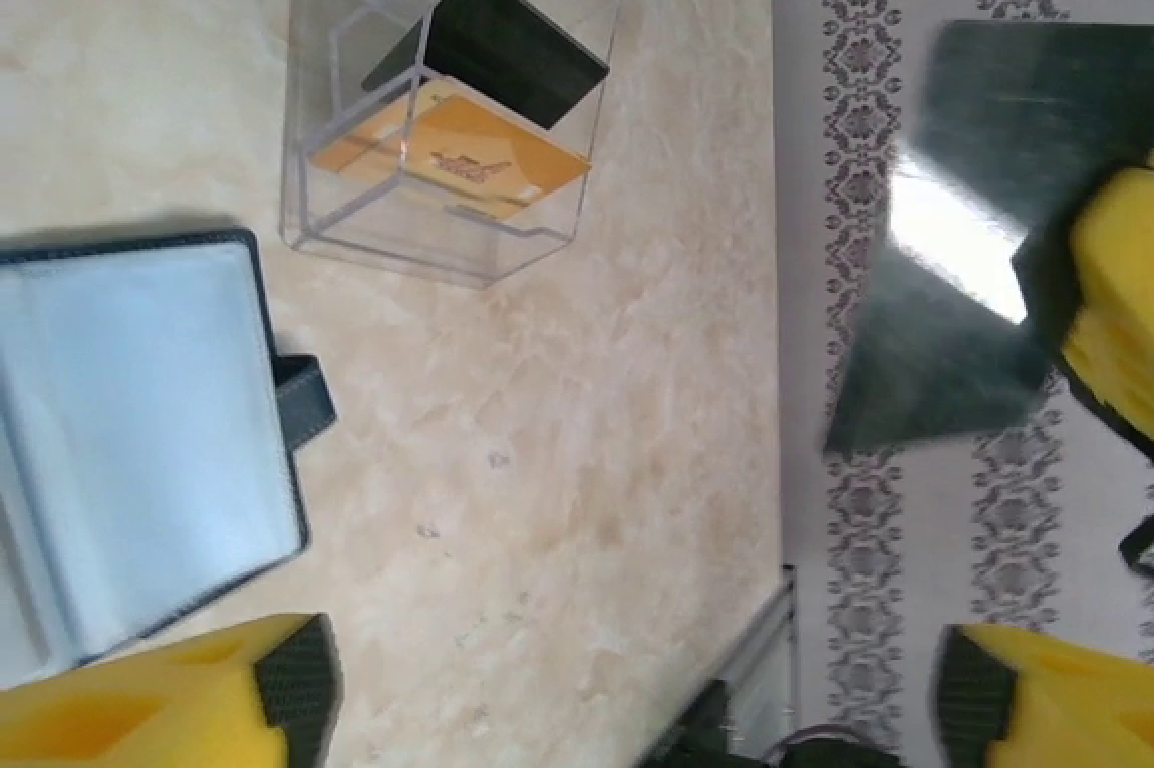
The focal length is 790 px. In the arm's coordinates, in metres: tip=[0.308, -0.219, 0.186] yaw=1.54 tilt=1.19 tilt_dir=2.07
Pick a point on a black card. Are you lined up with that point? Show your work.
Black card: at (502, 43)
Spot straight below the gripper: left of the image
Offset right in the image ≈ 0.131 m
Offset up in the image ≈ 0.150 m
Image right, in the arm's axes = (cos(yaw), sin(yaw)) = (cos(1.54), sin(1.54)) = (0.031, 1.000)
Image up, in the arm's axes = (-sin(yaw), cos(yaw)) = (-1.000, 0.031)
Move = offset right · image right + offset up · image up = 0.131 · (0.031, 1.000) + 0.150 · (-1.000, 0.031) = (-0.146, 0.136) m
Goal = tip + move = (0.308, -0.219) + (-0.146, 0.136) = (0.162, -0.083) m
Length of the move = √((-0.146)² + 0.136²) = 0.200 m
Lined up (within 0.02 m)? 0.200 ≥ 0.02, so no
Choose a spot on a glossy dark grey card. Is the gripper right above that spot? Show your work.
Glossy dark grey card: at (984, 243)
Spot straight below the gripper: left of the image
Offset right in the image ≈ 0.076 m
Offset up in the image ≈ 0.060 m
Image right, in the arm's axes = (cos(yaw), sin(yaw)) = (cos(1.54), sin(1.54)) = (0.031, 1.000)
Image up, in the arm's axes = (-sin(yaw), cos(yaw)) = (-1.000, 0.031)
Move = offset right · image right + offset up · image up = 0.076 · (0.031, 1.000) + 0.060 · (-1.000, 0.031) = (-0.058, 0.078) m
Goal = tip + move = (0.308, -0.219) + (-0.058, 0.078) = (0.250, -0.141) m
Length of the move = √((-0.058)² + 0.078²) = 0.097 m
Lined up (within 0.02 m)? 0.097 ≥ 0.02, so no
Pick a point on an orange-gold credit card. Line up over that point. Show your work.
Orange-gold credit card: at (452, 151)
Spot straight below the gripper: left of the image
Offset right in the image ≈ 0.130 m
Offset up in the image ≈ 0.115 m
Image right, in the arm's axes = (cos(yaw), sin(yaw)) = (cos(1.54), sin(1.54)) = (0.031, 1.000)
Image up, in the arm's axes = (-sin(yaw), cos(yaw)) = (-1.000, 0.031)
Move = offset right · image right + offset up · image up = 0.130 · (0.031, 1.000) + 0.115 · (-1.000, 0.031) = (-0.111, 0.134) m
Goal = tip + move = (0.308, -0.219) + (-0.111, 0.134) = (0.197, -0.085) m
Length of the move = √((-0.111)² + 0.134²) = 0.174 m
Lined up before the move (within 0.02 m)? 0.174 ≥ 0.02, so no
